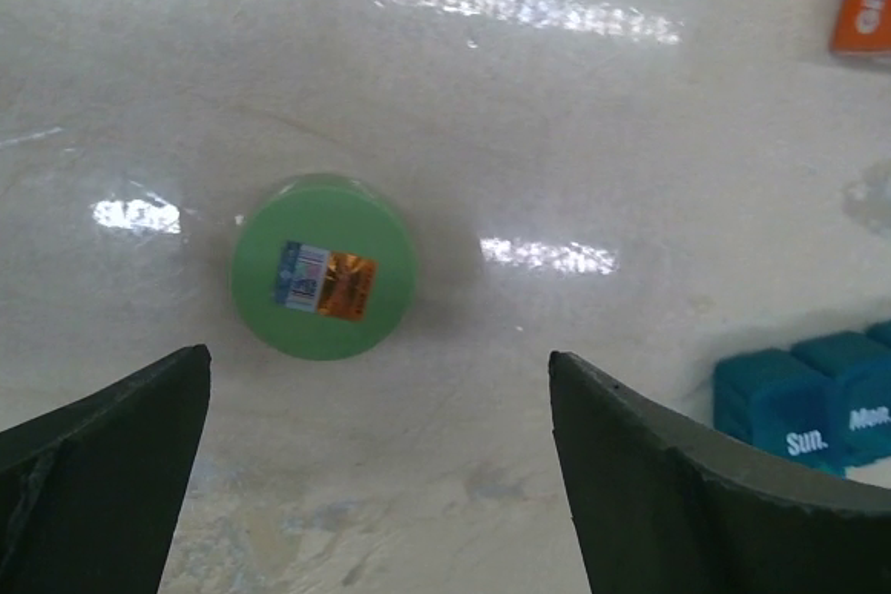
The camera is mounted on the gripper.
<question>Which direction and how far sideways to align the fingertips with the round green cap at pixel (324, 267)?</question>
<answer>Left 14 millimetres</answer>
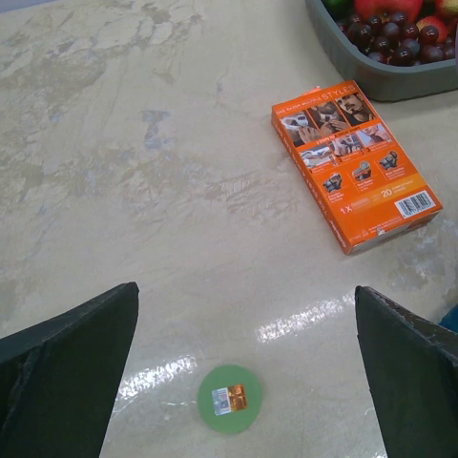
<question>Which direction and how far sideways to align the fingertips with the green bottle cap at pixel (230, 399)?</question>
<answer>Left 19 millimetres</answer>
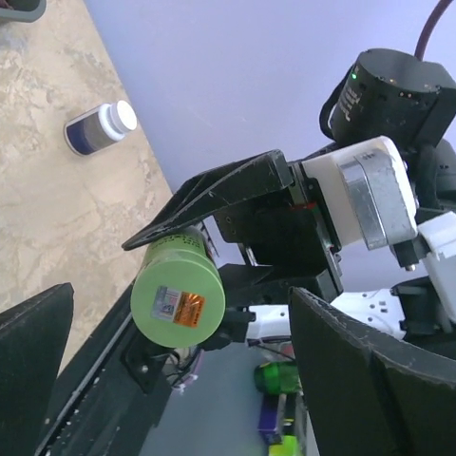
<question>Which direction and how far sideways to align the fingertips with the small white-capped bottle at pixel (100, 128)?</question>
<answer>Left 113 millimetres</answer>
